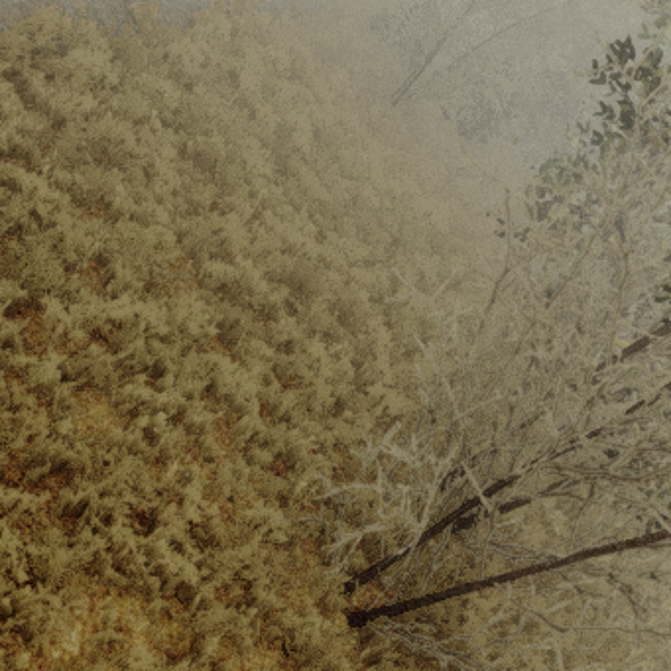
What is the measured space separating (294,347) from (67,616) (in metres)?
4.87

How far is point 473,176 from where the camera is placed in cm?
2162

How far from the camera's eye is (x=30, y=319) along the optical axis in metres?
6.58

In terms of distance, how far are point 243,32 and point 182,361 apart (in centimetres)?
1007

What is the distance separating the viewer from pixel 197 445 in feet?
22.4

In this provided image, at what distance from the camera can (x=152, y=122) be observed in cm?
1014

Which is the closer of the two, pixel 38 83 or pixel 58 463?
pixel 58 463

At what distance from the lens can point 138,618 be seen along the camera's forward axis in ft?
16.9

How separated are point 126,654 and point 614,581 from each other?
181 inches

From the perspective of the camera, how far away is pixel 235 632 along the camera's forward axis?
5.27 m

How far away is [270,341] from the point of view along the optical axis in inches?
349

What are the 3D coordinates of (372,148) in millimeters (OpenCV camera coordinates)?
(1012, -4595, 16185)

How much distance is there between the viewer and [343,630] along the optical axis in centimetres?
633

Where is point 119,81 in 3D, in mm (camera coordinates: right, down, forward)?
(-3093, -3642, 9892)

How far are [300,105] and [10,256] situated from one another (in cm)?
953

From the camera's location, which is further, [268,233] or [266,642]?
[268,233]

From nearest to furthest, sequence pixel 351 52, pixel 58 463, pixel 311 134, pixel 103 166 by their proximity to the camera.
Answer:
pixel 58 463
pixel 103 166
pixel 311 134
pixel 351 52

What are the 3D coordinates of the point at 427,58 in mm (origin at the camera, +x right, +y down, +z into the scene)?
(3061, -8772, 20825)

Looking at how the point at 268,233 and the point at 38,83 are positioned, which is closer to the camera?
the point at 38,83

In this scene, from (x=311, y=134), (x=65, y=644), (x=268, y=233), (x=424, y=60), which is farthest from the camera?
(x=424, y=60)

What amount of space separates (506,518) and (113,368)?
602cm

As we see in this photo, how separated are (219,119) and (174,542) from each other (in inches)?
294

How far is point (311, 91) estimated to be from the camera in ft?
53.6
